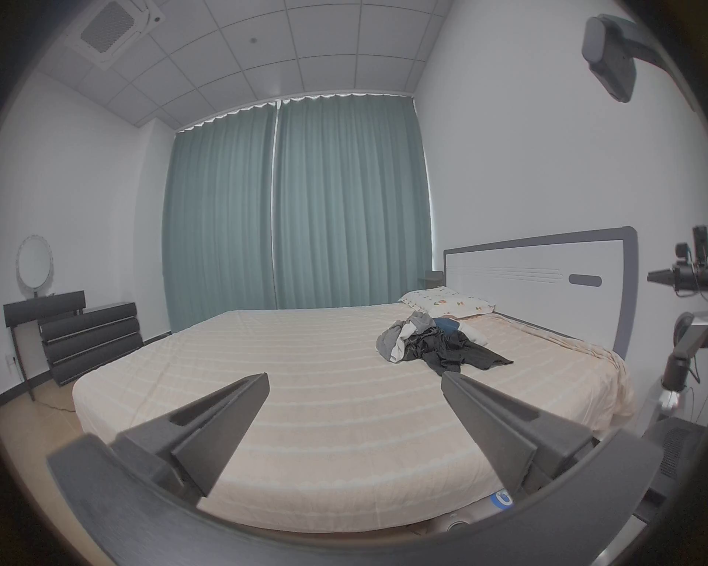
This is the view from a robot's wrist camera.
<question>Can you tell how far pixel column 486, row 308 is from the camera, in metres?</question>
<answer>1.042 metres</answer>
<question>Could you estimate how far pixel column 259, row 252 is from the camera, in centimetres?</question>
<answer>191.8 centimetres</answer>
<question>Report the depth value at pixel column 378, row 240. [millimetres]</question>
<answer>1959 millimetres</answer>
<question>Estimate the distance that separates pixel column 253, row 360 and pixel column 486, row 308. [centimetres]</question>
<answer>128.5 centimetres</answer>
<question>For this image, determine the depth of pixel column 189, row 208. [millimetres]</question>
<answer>1827 millimetres</answer>
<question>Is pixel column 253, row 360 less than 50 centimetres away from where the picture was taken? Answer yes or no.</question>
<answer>no</answer>
